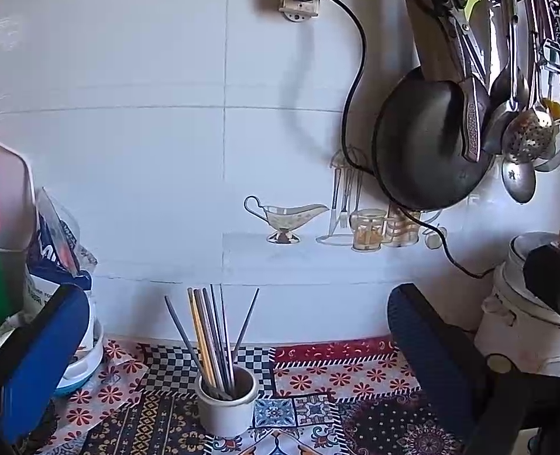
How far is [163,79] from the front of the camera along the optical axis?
47.7cm

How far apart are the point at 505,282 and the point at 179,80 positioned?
2.113 feet

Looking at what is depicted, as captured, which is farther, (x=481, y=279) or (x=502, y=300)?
(x=481, y=279)

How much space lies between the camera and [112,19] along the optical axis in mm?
431

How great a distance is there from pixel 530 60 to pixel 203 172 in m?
0.574

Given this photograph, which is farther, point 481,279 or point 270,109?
point 481,279

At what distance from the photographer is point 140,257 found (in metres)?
0.573

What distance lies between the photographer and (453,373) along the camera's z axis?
0.078 m

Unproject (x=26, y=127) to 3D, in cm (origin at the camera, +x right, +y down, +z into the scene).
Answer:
(-41.7, -15.7, 46.9)

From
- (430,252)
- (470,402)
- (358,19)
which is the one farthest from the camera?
(430,252)

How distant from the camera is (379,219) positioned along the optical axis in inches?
23.48

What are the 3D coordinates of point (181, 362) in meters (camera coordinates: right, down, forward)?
(-0.180, 0.264, 0.637)

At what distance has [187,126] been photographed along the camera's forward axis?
1.663ft

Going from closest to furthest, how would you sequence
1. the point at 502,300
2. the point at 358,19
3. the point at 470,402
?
the point at 470,402 → the point at 358,19 → the point at 502,300

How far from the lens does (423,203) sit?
54.4 cm

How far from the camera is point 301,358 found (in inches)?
26.02

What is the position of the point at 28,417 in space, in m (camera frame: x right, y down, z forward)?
(-0.062, 0.053, 0.067)

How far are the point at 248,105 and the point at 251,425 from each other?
50.1cm

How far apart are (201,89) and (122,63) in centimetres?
13.0

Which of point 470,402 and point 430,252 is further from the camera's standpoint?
point 430,252

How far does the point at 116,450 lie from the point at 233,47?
627 millimetres

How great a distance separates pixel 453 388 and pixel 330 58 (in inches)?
20.08

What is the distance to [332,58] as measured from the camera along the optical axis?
0.494 meters
